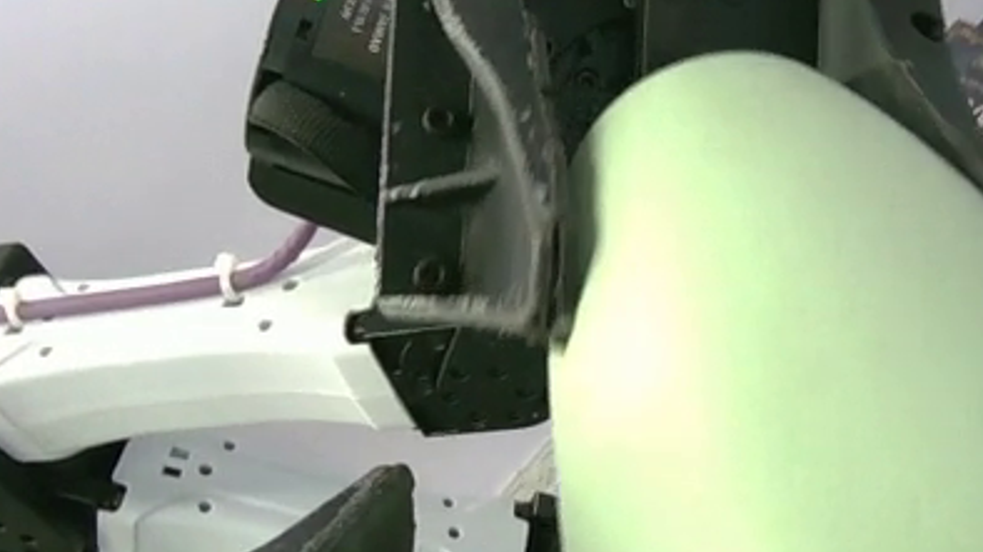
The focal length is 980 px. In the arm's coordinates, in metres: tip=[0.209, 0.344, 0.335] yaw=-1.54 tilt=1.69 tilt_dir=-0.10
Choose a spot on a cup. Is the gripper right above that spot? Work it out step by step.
Cup: at (876, 473)
Where the gripper would land: below the image
Offset right in the image ≈ 0.054 m
Offset up in the image ≈ -0.045 m (measured in the arm's xy plane; from this camera angle, the point appears above the landing spot)
Image right, in the arm's axes = (cos(yaw), sin(yaw)) = (cos(-1.54), sin(-1.54)) = (0.031, -1.000)
Image up, in the arm's axes = (-sin(yaw), cos(yaw)) = (1.000, 0.031)
Move = offset right * image right + offset up * image up = 0.054 * (0.031, -1.000) + (-0.045) * (1.000, 0.031) = (-0.043, -0.055) m
Target = tip + move = (0.209, 0.344) + (-0.043, -0.055) = (0.166, 0.289) m
Length of the move = sqrt((-0.043)^2 + (-0.055)^2) = 0.070 m
Lined up (within 0.02 m)? 0.070 >= 0.02, so no
